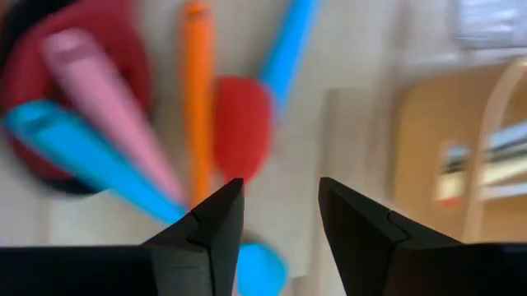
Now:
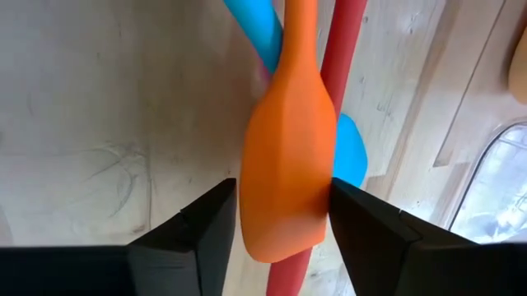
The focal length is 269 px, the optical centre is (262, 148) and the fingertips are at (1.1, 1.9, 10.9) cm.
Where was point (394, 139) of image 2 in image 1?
[307, 250]
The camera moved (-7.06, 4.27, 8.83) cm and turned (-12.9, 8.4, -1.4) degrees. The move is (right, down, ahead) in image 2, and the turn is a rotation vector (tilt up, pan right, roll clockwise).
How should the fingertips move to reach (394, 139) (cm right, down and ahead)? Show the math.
In image 1: (307, 250)
Lens distortion: small
Corrected for the turn = (307, 250) rotated by (12.9, -8.4, 1.4) degrees = (264, 185)
Shift in x = 264 - 394 = -130 px
Pixels from centre = 264 - 262 = 2 px
Depth = (focal length * move right - pixels from centre * move ahead) / shift = (269 * (-7.06) - 2 * 8.83) / (-130) = (-1899.14 - 17.66) / (-130) = -1916.8 / (-130) = 14.7 cm
Right of the camera = (x - centre x) * depth / focal length = (394 - 262) * 14.7 / 269 = 7.2 cm
Down from the camera = (y - centre y) * depth / focal length = (139 - 148) * 14.7 / 269 = -0.5 cm
From the fingertips = (right, down, depth) - fingertips = (7.2, -0.5, 14.7) - (1.1, 1.9, 10.9) = (6.1, -2.4, 3.8) cm
Between the fingers? no
